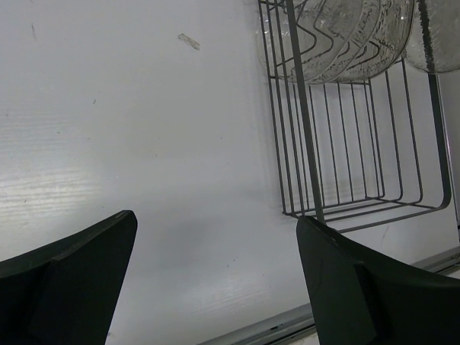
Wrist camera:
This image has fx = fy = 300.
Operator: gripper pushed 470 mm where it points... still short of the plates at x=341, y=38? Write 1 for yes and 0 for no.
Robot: 0
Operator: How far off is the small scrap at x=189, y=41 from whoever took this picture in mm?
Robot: 386
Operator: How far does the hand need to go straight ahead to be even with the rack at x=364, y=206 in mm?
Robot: 214
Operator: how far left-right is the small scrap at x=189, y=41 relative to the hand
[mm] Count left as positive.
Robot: +46
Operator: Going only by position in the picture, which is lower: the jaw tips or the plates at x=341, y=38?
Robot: the jaw tips
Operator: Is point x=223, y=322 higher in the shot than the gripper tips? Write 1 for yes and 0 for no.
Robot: 0
